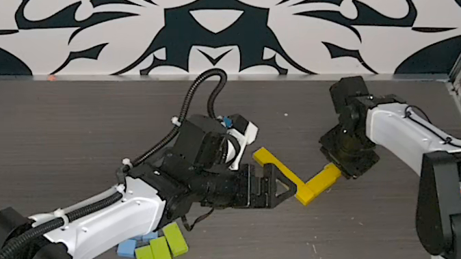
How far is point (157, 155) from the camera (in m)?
0.723
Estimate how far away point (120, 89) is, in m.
1.241
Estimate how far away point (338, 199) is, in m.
1.033
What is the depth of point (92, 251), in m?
0.549
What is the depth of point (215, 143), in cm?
71.1
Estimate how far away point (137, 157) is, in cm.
72.0
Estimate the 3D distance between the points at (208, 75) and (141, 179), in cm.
16.6
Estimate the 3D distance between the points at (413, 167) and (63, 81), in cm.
83.3
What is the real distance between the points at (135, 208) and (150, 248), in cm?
36.2
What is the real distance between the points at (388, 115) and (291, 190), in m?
0.182
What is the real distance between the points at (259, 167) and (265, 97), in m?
0.222
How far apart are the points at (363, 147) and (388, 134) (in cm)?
14.0
